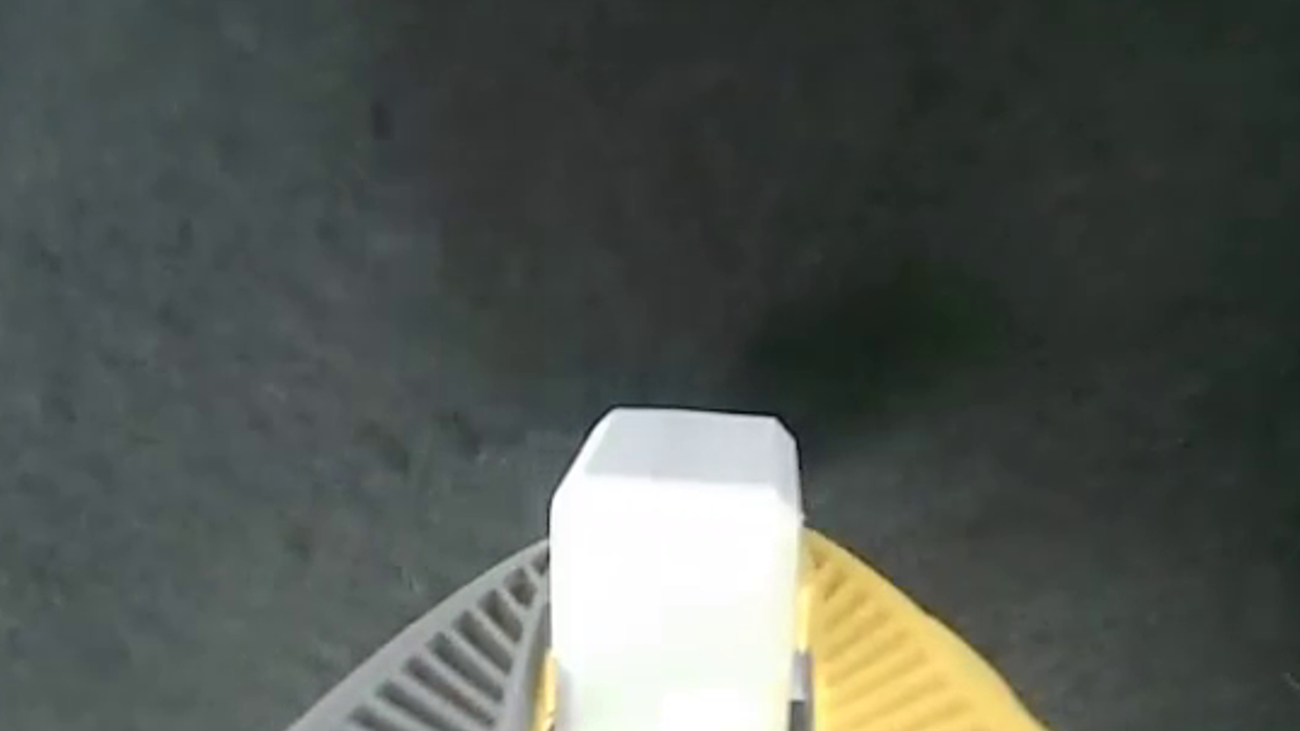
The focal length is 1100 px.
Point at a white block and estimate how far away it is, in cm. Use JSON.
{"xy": [671, 657], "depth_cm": 10.7}
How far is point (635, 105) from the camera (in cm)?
12.4
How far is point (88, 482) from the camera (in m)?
0.149
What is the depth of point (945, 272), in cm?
12.7
